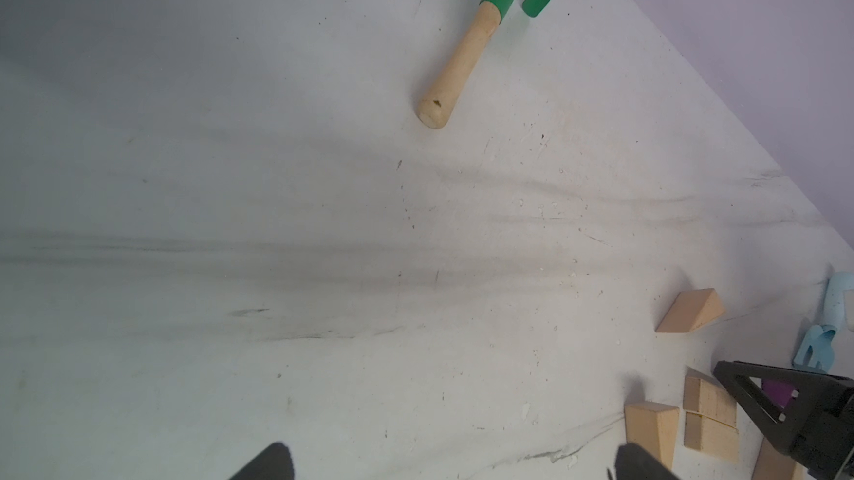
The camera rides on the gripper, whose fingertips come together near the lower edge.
Q1. For this image, determine the depth of the pale wood rectangular block at (x=778, y=472).
A1. 32.6 cm.

Q2. Tell me whether the hand should shift up or down, as the wrist camera sees it, to point at the pale wood rectangular block at (x=778, y=472).
A2. Down.

Q3. The pale wood rectangular block at (x=778, y=472) sideways from the fingers: how far?
A3. Right 32.0 cm.

